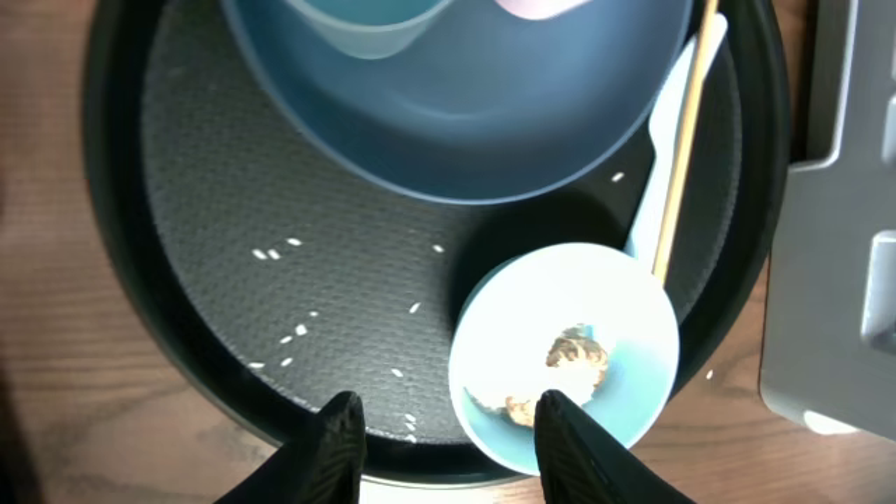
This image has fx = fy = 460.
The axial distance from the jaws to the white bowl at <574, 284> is 14.8 centimetres.
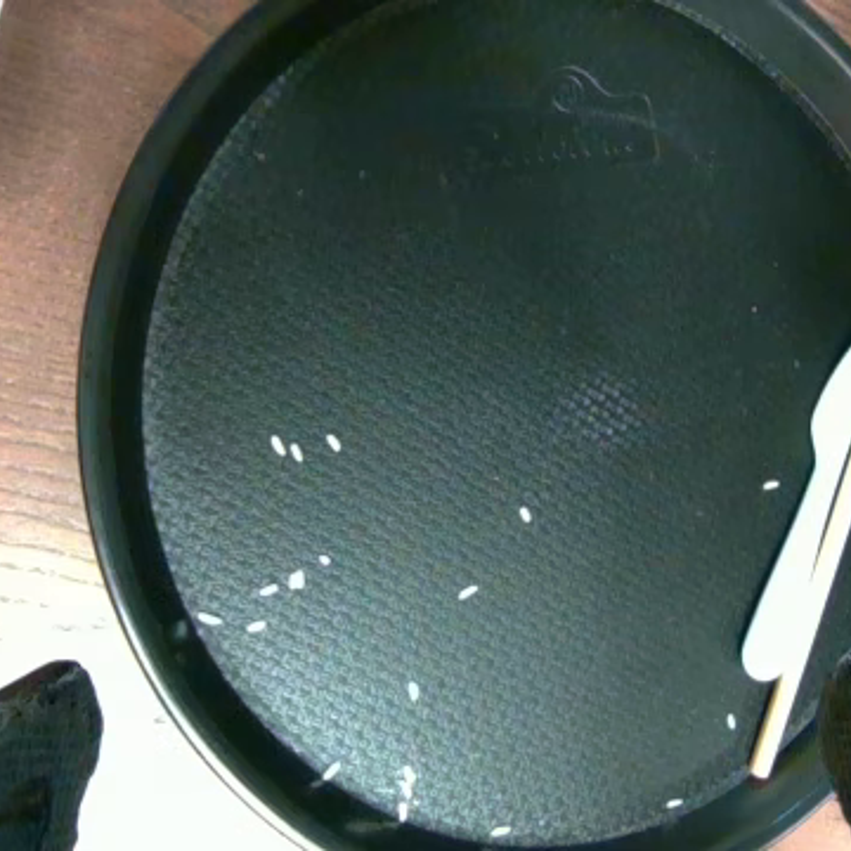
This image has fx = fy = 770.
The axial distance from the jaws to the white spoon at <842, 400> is 22.9 centimetres.
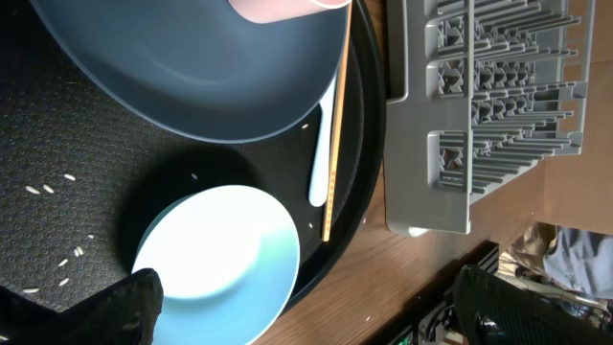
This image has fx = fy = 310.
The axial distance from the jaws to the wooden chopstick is 22.7 centimetres.
